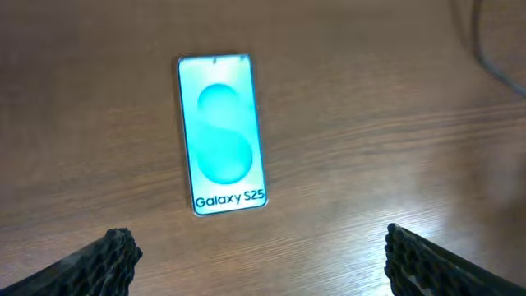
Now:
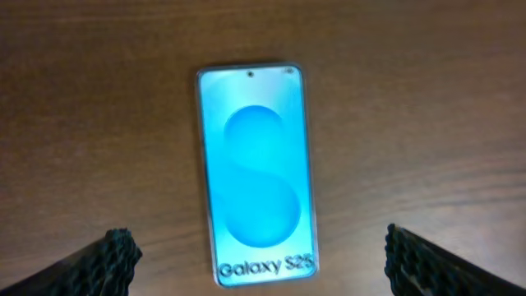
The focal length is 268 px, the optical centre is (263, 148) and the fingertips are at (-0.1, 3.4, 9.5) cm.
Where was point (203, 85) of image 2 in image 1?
[181, 69]
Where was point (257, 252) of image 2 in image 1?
[223, 188]
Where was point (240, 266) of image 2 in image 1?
[210, 199]
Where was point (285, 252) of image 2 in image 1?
[244, 188]
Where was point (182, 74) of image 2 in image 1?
[166, 62]
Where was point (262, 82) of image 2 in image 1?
[223, 66]
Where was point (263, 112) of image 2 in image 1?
[224, 87]
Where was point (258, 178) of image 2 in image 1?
[222, 134]
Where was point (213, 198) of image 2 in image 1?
[190, 149]
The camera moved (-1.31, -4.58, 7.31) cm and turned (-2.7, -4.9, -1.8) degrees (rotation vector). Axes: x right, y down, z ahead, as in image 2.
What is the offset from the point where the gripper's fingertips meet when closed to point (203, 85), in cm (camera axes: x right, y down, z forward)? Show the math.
Match in image 1: (181, 69)
Lens distortion: small
With the camera's turn undone = (181, 69) rotated by (2.7, 4.9, 1.8) degrees = (207, 55)
Parallax in y = 55 - 85 = -30 px
Pixels from centre = 55 - 148 = -93 px
Depth = (focal length · move down - pixels from centre · move ahead) / parallax = (268 · (-4.58) - (-93) · 7.31) / (-30) = (-1227.44 - (-679.83)) / (-30) = -547.61 / (-30) = 18.3 cm
Right of the camera = (x - centre x) · depth / focal length = (203 - 263) · 18.3 / 268 = -4.1 cm
Down from the camera = (y - centre y) · depth / focal length = (85 - 148) · 18.3 / 268 = -4.3 cm
From the fingertips = (right, down, depth) - fingertips = (-4.1, -4.3, 18.3) - (-0.1, 3.4, 9.5) = (-4.0, -7.7, 8.8) cm
Is that point where the fingertips would close? no
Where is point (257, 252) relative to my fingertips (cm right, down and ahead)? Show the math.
Match in image 1: (223, 188)
Lens distortion: small
With the camera's turn undone = (223, 188) rotated by (2.7, 4.9, 1.8) degrees = (245, 174)
Parallax in y = 174 - 252 = -78 px
Pixels from centre = 174 - 148 = 26 px
Depth = (focal length · move down - pixels from centre · move ahead) / parallax = (268 · (-4.58) - 26 · 7.31) / (-78) = (-1227.44 - 190.06) / (-78) = -1417.5 / (-78) = 18.2 cm
Right of the camera = (x - centre x) · depth / focal length = (257 - 263) · 18.2 / 268 = -0.4 cm
Down from the camera = (y - centre y) · depth / focal length = (252 - 148) · 18.2 / 268 = 7.1 cm
From the fingertips = (right, down, depth) - fingertips = (-0.4, 7.1, 18.2) - (-0.1, 3.4, 9.5) = (-0.3, 3.7, 8.7) cm
Is that point where the fingertips would close? no
